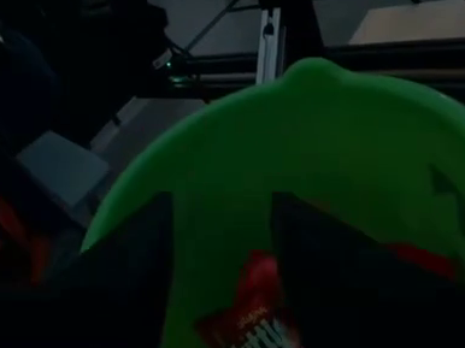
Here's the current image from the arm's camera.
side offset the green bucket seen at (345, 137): right: 6.8 cm
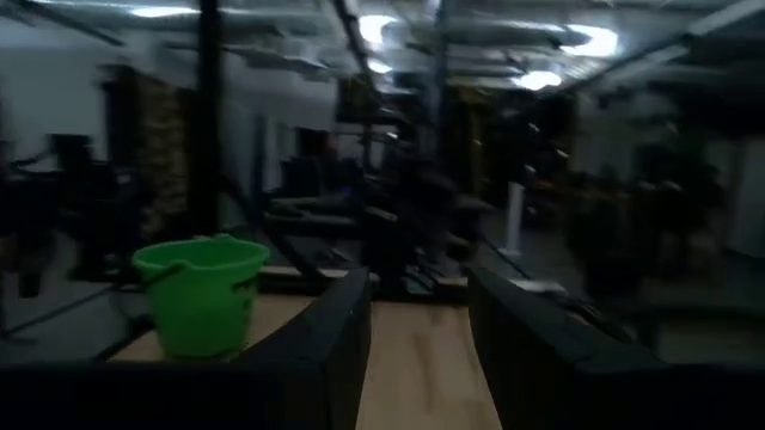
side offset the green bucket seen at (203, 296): left: 23.0 cm
